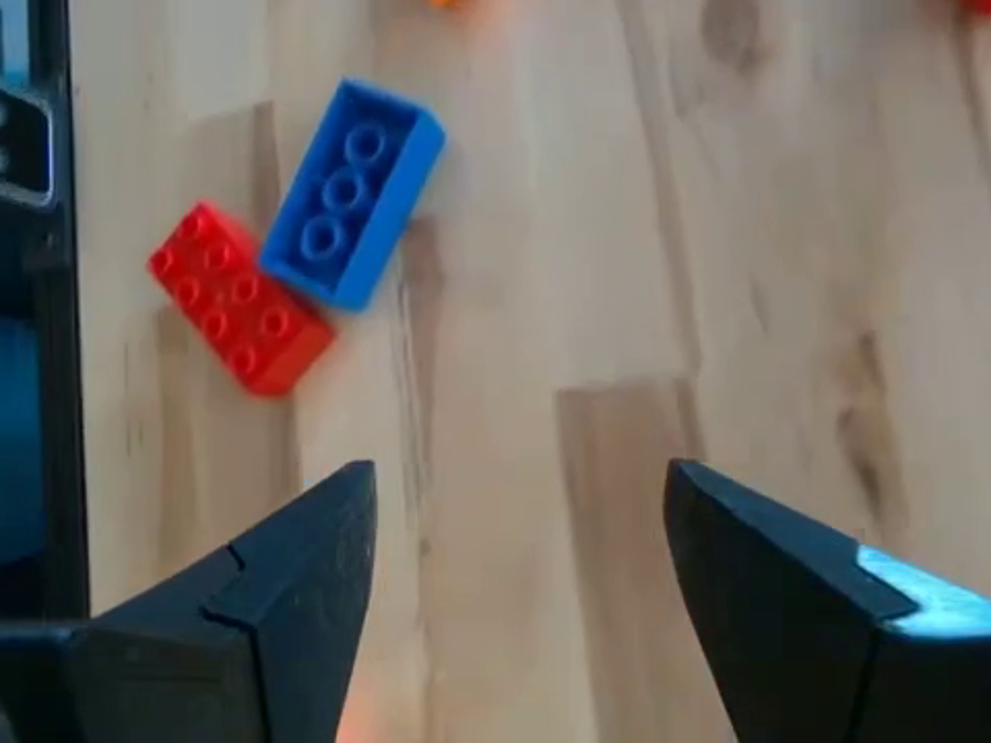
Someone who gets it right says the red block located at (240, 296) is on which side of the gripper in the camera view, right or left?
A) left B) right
A) left
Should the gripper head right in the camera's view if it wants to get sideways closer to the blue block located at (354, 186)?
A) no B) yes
A) no
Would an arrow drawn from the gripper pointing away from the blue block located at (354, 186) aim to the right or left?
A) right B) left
A) right
